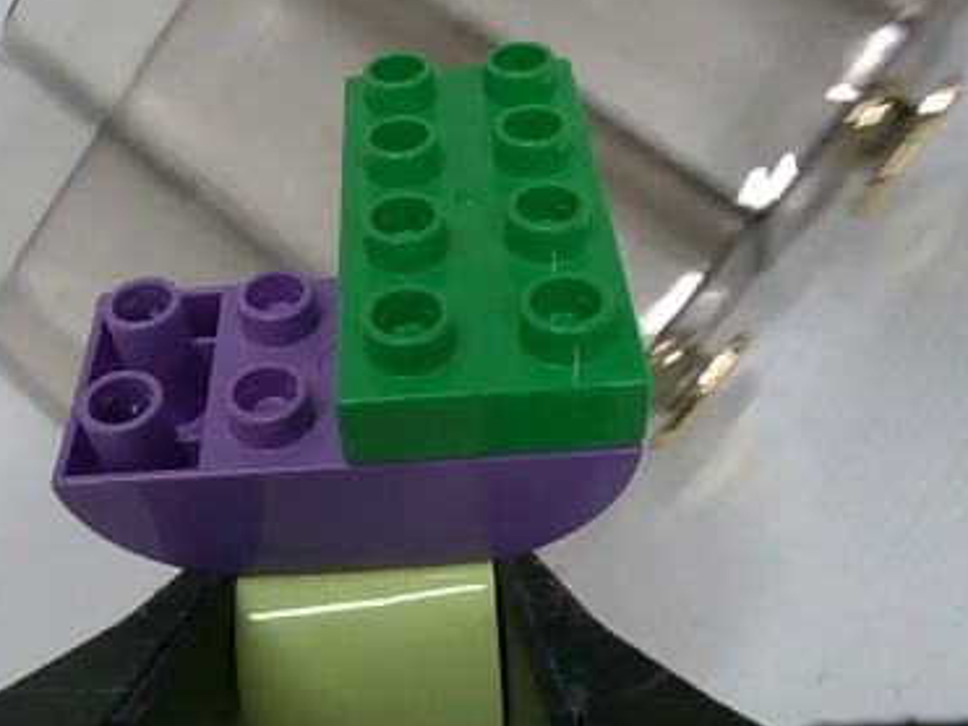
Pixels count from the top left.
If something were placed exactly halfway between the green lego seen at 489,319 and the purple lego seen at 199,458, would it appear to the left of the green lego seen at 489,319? Yes
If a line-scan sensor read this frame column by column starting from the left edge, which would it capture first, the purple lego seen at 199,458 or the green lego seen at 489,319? The purple lego
